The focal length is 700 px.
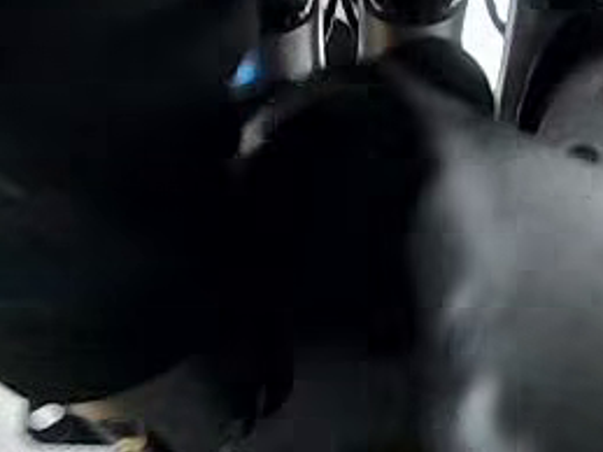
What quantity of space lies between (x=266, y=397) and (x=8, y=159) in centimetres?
4.3

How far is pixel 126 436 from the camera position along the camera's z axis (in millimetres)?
89

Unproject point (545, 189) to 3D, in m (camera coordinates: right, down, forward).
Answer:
(0.027, -0.004, 0.076)

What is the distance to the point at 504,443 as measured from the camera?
0.055 metres

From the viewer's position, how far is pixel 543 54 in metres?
0.108

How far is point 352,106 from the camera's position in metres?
0.097

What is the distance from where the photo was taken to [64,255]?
7.0cm

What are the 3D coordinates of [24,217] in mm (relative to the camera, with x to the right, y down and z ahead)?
(-25, 0, 66)

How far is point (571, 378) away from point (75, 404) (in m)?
0.057

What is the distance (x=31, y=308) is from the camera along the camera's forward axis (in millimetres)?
74

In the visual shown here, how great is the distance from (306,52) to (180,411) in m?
0.069

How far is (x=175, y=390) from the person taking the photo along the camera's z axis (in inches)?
3.32

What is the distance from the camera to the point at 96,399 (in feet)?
0.274

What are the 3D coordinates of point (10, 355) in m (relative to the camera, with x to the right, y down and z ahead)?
(-0.032, 0.014, 0.080)

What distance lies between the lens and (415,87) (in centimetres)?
10.0
